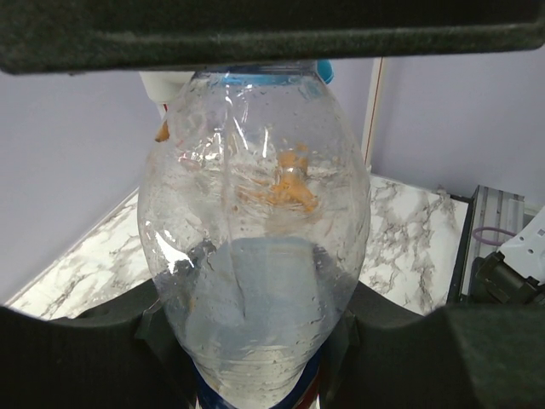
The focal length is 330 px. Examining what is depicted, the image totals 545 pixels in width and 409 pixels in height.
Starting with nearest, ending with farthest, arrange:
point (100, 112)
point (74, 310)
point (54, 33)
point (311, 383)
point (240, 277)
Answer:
point (54, 33) < point (240, 277) < point (311, 383) < point (74, 310) < point (100, 112)

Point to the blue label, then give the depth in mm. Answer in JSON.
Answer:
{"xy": [256, 282], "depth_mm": 74}

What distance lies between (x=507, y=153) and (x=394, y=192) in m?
0.233

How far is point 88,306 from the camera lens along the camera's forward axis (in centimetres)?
60.8

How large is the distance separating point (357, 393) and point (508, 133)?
754mm

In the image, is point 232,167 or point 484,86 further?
point 484,86

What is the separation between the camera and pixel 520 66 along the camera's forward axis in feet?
1.861

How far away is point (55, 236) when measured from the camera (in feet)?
2.240

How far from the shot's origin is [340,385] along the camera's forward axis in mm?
79

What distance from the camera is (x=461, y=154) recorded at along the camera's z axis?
2.366ft

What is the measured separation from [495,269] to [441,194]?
0.320 metres

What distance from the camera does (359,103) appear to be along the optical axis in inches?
29.29

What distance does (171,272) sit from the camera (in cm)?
8.0

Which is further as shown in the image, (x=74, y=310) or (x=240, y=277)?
(x=74, y=310)

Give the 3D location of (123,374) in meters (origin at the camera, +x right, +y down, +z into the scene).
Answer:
(-0.029, 0.032, 0.063)

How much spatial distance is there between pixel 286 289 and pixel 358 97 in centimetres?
73.3

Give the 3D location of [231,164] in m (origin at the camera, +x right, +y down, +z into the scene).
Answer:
(-0.010, -0.010, 0.075)

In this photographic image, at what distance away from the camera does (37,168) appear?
2.001 feet
